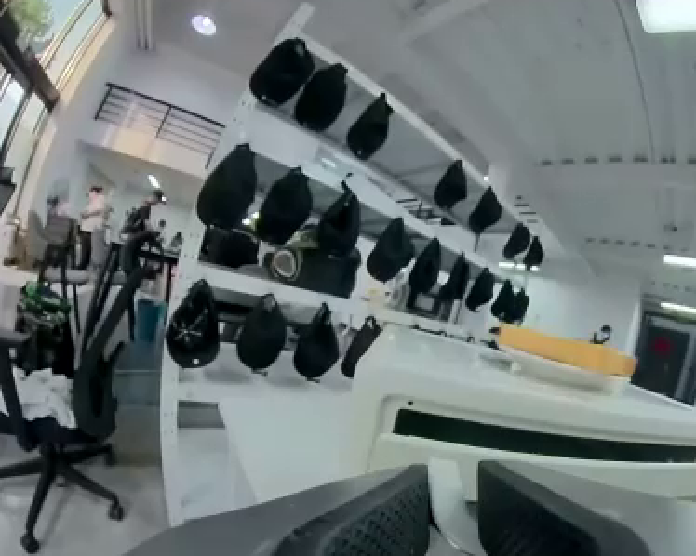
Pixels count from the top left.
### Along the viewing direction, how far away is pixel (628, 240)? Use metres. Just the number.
2.70

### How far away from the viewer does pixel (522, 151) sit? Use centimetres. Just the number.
236

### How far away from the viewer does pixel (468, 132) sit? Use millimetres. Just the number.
2209

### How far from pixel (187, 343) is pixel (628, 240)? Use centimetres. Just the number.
475

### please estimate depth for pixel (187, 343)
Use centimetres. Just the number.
82

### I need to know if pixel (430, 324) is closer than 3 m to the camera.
yes

